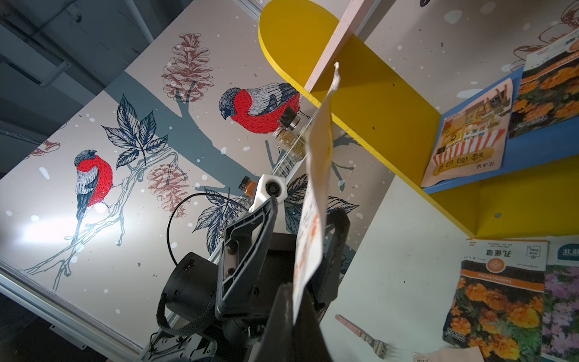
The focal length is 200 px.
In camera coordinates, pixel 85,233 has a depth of 0.568 m.
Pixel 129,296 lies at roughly 0.571 m from the camera.
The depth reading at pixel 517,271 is 0.297 m.
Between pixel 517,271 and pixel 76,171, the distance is 1.003 m.
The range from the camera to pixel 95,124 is 0.613 m.
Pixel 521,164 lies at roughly 0.242 m from the camera.
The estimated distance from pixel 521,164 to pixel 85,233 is 0.926 m.
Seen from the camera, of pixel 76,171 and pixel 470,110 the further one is pixel 76,171.
